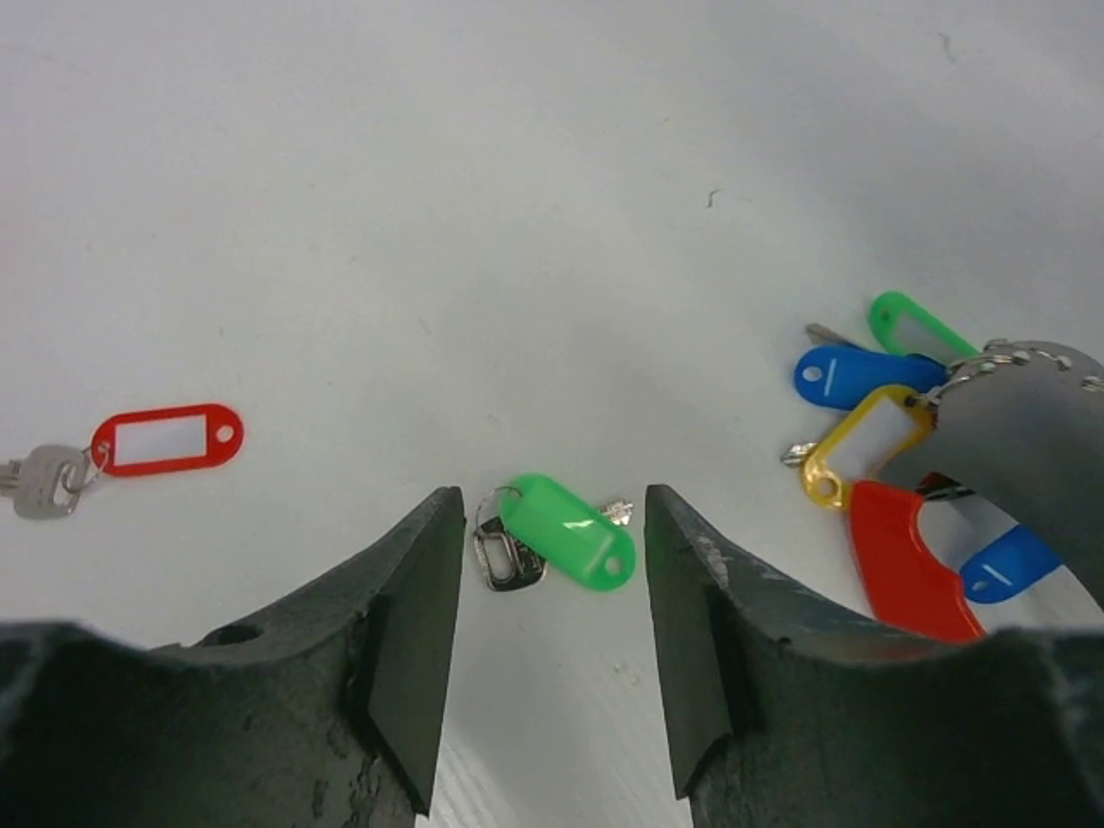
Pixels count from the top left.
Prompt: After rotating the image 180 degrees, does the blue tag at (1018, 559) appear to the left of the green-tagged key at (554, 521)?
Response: Yes.

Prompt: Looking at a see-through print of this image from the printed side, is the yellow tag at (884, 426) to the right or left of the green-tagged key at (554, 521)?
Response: Right.

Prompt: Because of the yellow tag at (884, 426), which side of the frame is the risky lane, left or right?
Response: Right.

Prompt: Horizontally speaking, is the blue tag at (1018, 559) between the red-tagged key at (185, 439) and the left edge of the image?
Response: No.

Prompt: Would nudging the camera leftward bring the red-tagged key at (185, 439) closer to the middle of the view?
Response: Yes.

